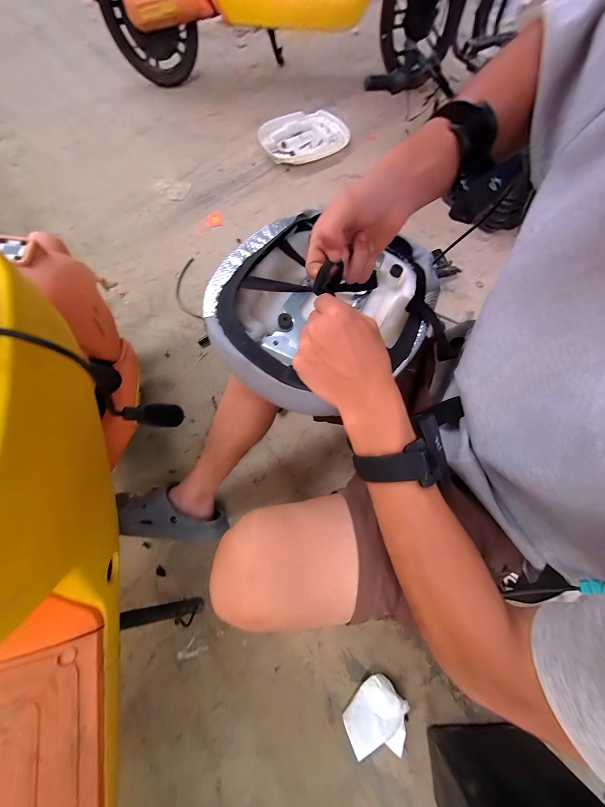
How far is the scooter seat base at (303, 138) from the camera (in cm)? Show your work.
Endpoints: (263, 150), (346, 124)
Physical span ≈ 36.4 cm
Span in pixels = sqrt((346 - 263)^2 + (150 - 124)^2) = 87 px
Focal length ≈ 270 px
Distance from the camera = focal length * physical span / span in pixels = 270 * 36.4 / 87 = 113.0 cm
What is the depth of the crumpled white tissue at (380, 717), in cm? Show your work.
Endpoints: (370, 675), (370, 755)
Physical span ≈ 15.1 cm
Span in pixels = 755 - 675 = 80 px
Distance from the camera = focal length * physical span / span in pixels = 270 * 15.1 / 80 = 51.0 cm
